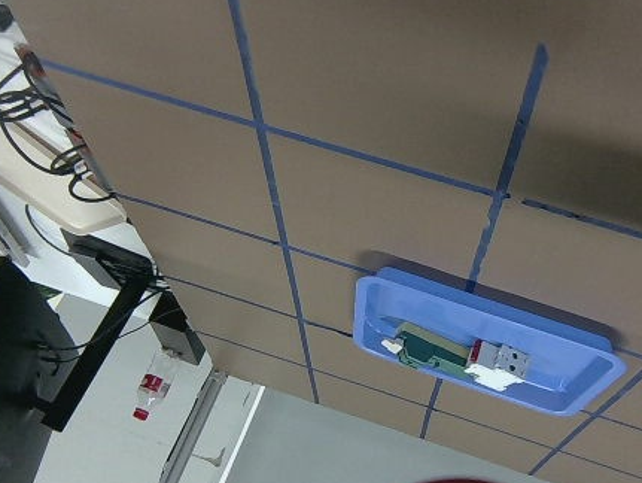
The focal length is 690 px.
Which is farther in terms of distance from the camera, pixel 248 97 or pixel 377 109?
pixel 248 97

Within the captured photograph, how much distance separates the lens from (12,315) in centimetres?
117.7

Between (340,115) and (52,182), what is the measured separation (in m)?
0.651

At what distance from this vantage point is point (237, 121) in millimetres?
689

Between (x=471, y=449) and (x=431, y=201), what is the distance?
2.891ft

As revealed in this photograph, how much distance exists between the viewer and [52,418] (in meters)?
1.287

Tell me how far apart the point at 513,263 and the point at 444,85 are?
0.257 meters

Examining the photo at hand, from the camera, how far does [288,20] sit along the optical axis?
545 millimetres

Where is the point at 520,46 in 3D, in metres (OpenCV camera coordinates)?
(0.139, -0.136, 0.479)

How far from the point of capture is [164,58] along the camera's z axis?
2.117 feet

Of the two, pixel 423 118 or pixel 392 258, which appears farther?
pixel 392 258

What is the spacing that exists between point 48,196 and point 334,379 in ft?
1.920

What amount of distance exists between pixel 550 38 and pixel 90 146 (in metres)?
0.576

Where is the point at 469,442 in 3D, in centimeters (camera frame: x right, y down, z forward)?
(29.7, 40.1, 135.2)

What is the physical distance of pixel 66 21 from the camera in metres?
0.655

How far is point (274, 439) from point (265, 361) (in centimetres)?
133.2

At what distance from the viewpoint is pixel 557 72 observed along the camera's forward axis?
485 millimetres

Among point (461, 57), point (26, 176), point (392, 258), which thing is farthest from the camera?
point (26, 176)

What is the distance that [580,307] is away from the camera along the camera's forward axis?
75.0cm

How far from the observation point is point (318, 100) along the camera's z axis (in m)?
0.615

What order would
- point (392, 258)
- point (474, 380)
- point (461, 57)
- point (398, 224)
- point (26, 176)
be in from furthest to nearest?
point (26, 176), point (474, 380), point (392, 258), point (398, 224), point (461, 57)

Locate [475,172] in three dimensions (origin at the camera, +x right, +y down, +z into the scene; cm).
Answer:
(13.9, -6.2, 61.5)

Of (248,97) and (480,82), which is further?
(248,97)
